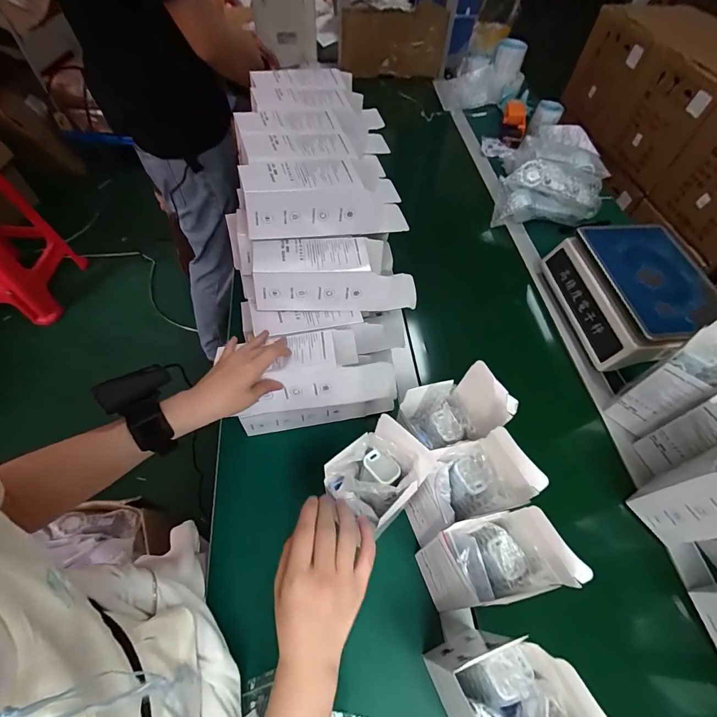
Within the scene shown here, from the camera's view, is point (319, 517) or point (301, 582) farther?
point (319, 517)

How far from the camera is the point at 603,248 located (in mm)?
716

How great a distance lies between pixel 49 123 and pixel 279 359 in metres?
2.34

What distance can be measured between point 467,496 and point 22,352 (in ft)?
6.40

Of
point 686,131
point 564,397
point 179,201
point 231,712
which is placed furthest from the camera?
point 686,131

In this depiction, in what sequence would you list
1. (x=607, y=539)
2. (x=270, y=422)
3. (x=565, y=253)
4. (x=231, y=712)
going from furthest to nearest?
(x=565, y=253) > (x=607, y=539) > (x=270, y=422) > (x=231, y=712)

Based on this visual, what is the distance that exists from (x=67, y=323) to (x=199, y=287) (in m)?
0.83

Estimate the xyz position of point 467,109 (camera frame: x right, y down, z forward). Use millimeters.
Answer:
(348, -795, 1199)

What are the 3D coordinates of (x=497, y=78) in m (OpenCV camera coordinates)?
(0.439, -0.885, 1.188)

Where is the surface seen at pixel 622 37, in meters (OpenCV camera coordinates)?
(1.004, -1.222, 1.429)

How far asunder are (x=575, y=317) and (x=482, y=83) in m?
0.93

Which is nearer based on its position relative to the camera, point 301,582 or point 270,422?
point 301,582

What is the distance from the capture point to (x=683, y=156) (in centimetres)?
124.1

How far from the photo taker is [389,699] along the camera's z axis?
44.2 centimetres

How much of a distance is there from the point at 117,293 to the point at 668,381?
1.91 m

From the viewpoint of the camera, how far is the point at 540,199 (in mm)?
890

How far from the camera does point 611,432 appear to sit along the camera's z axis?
0.66m

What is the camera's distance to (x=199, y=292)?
4.121 feet

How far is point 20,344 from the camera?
1.58 metres

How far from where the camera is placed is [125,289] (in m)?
1.68

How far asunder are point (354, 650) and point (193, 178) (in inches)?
41.05

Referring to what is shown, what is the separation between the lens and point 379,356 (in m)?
0.64

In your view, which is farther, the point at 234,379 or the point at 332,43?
the point at 332,43
